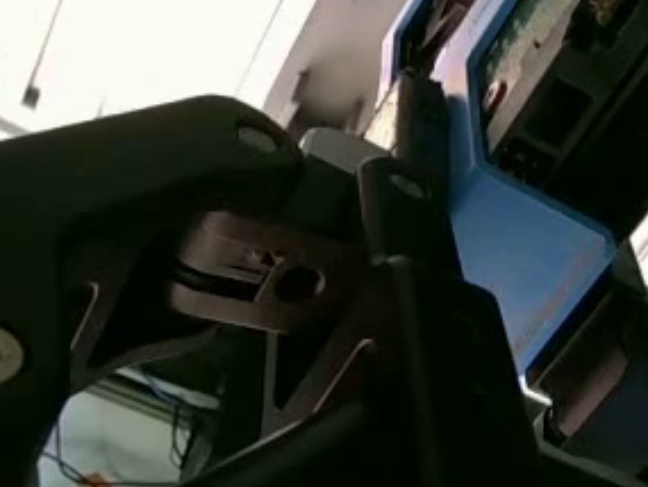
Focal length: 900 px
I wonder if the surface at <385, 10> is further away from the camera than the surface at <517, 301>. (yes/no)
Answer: Yes
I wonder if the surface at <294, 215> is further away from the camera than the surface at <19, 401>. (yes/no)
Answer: Yes
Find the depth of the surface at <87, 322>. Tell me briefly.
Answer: Approximately 9.7 cm.
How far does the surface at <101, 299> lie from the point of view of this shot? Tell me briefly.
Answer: That's 9.8 cm.
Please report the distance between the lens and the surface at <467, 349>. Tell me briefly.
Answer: Depth: 8.8 cm.
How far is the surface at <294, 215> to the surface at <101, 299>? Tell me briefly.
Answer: roughly 2.6 cm
